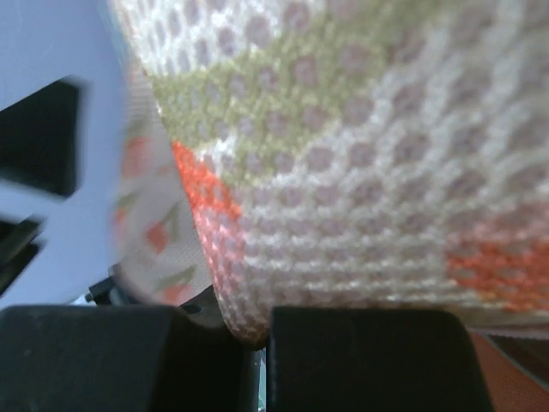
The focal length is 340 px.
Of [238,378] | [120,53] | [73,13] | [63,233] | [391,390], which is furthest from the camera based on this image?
[63,233]

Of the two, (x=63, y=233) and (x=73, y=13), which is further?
(x=63, y=233)

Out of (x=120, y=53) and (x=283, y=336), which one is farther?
(x=120, y=53)

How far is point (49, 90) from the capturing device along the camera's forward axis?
0.181 m

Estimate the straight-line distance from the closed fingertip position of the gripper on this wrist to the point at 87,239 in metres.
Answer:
0.663

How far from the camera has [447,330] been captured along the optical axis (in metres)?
0.033

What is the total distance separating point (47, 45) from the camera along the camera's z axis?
1.565 ft

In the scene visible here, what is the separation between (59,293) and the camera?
701 millimetres

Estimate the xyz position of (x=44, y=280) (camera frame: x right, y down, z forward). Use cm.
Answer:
(-47.3, 15.2, 66.6)

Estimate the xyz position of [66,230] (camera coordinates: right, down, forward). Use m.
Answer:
(-0.415, 0.051, 0.646)

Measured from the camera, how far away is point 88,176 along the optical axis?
0.620 m

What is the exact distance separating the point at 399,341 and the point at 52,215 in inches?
28.62

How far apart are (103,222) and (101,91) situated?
27.1 cm

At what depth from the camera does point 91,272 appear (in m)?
0.725

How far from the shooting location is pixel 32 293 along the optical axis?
663 mm

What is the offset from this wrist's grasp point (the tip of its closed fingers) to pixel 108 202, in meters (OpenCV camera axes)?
(-0.340, -0.023, 0.521)

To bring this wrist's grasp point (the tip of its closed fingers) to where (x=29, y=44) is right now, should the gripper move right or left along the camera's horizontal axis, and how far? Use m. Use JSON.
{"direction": "left", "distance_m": 0.345}

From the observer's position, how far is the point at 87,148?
1.939 ft

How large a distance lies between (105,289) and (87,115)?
309mm

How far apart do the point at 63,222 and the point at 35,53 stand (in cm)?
30.4

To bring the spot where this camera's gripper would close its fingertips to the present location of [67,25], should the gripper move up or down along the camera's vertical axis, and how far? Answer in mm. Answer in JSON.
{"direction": "up", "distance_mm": 274}

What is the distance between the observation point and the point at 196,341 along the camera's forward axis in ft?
0.134

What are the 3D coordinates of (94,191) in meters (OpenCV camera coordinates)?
(-0.358, -0.024, 0.642)

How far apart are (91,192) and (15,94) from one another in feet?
0.677

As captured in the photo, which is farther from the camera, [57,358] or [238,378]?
[238,378]

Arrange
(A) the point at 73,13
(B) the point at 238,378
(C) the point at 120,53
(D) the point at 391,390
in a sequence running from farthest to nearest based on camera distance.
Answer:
1. (A) the point at 73,13
2. (C) the point at 120,53
3. (B) the point at 238,378
4. (D) the point at 391,390
